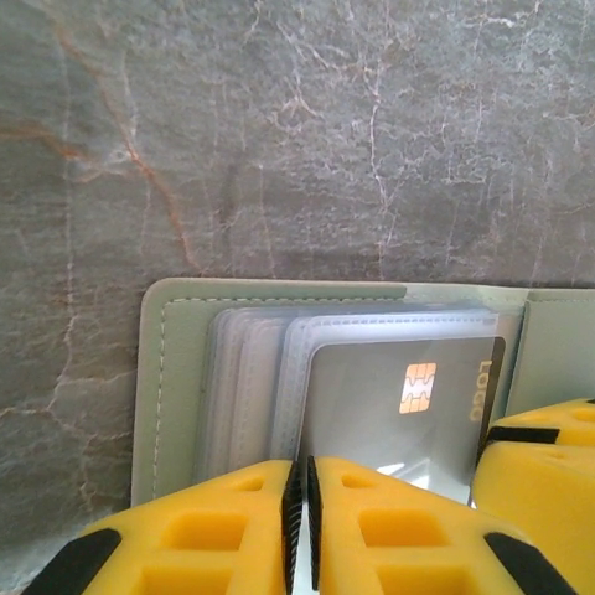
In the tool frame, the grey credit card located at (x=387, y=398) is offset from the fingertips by 1.9 cm to the right, 0.7 cm up and 1.6 cm forward.
